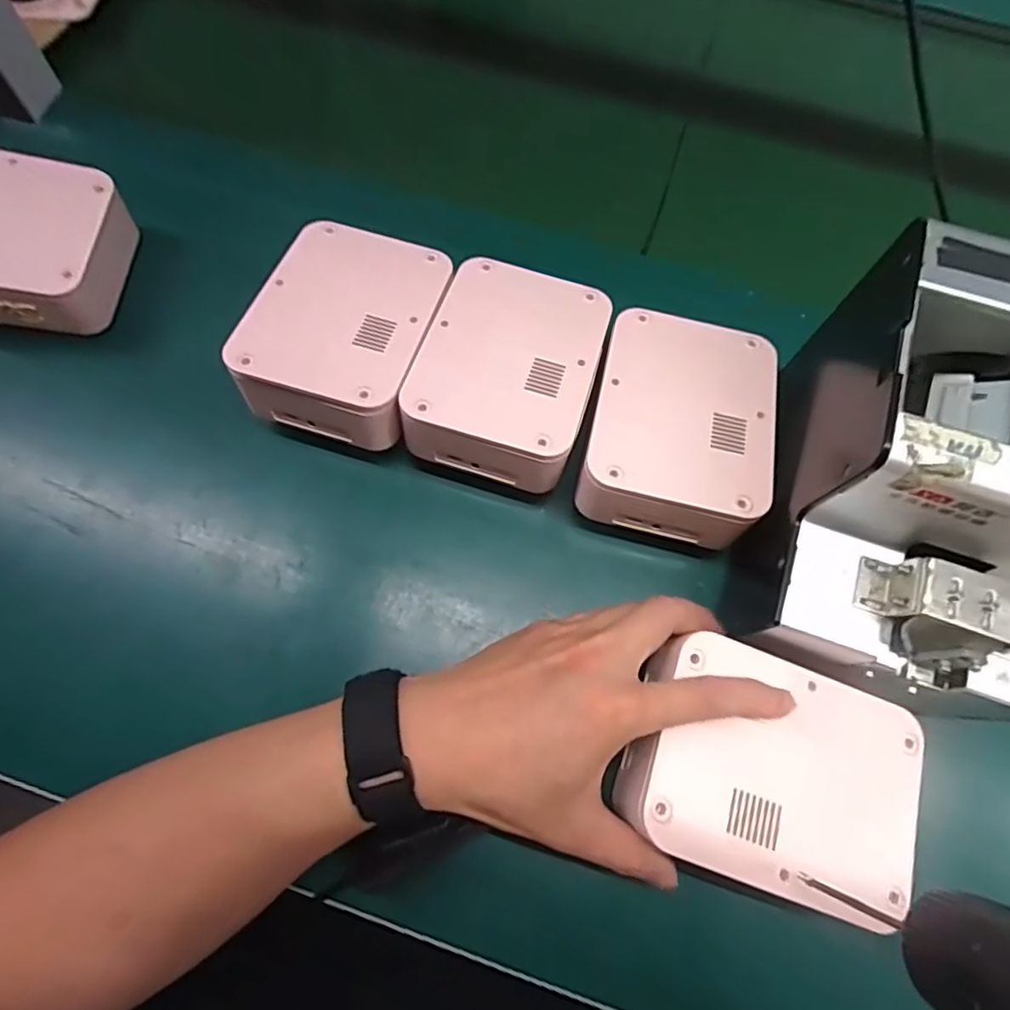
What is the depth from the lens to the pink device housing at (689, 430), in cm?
34.2
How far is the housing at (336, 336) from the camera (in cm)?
35.5
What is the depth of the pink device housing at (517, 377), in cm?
35.1
